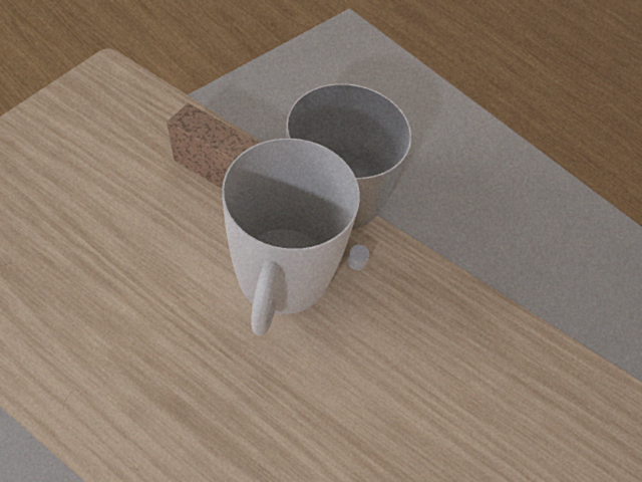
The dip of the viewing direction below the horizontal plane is 58 degrees.
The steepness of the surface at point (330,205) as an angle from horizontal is 87 degrees.
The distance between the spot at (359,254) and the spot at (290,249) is 0.125 m.
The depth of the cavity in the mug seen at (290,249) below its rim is 0.103 m.
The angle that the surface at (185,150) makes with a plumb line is 0 degrees.
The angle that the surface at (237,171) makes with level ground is 89 degrees.
